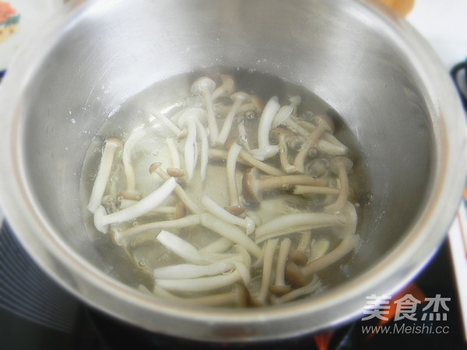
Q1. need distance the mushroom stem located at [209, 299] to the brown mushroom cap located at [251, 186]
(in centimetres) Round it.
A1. 8 cm

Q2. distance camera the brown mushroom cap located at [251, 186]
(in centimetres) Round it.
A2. 39 cm

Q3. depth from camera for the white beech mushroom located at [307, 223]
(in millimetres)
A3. 382 mm

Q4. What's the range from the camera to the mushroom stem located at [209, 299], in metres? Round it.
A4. 0.34 m

